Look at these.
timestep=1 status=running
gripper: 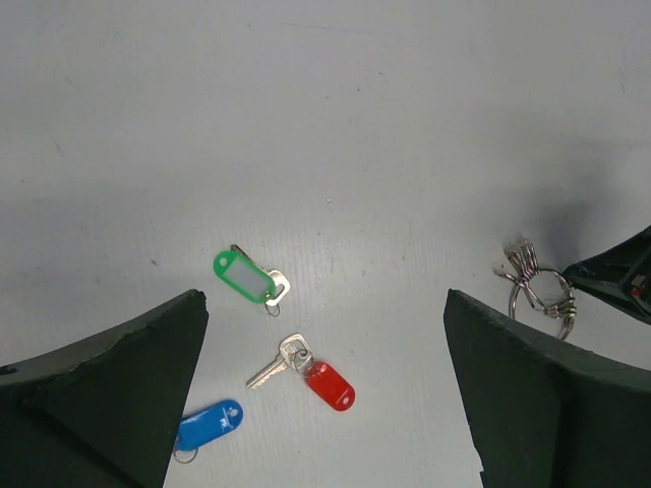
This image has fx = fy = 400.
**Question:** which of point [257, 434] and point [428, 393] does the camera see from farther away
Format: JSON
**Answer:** {"value": "point [428, 393]"}

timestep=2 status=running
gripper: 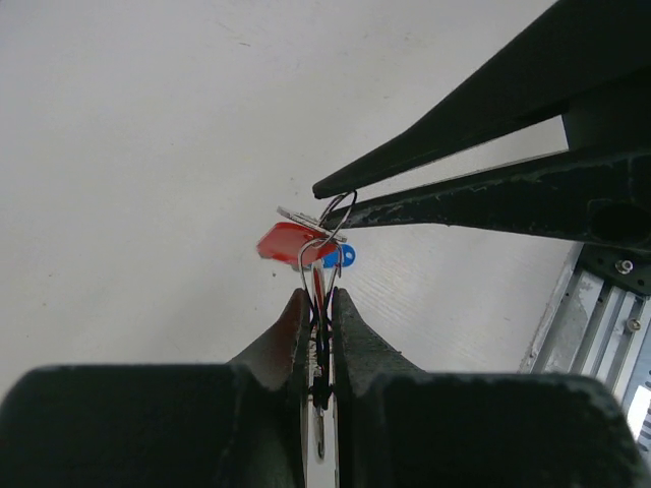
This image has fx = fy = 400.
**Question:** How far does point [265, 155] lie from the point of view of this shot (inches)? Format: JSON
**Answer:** {"value_in": 16.2}

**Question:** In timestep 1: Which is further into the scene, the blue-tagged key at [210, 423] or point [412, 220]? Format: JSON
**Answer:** {"value": "point [412, 220]"}

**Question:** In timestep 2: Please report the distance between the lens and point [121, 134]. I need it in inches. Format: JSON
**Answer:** {"value_in": 16.4}

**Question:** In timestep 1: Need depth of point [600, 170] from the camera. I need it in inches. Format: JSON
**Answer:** {"value_in": 17.2}

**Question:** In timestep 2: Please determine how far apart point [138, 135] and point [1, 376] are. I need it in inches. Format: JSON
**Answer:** {"value_in": 10.1}

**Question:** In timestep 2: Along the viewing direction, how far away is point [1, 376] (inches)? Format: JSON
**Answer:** {"value_in": 13.4}

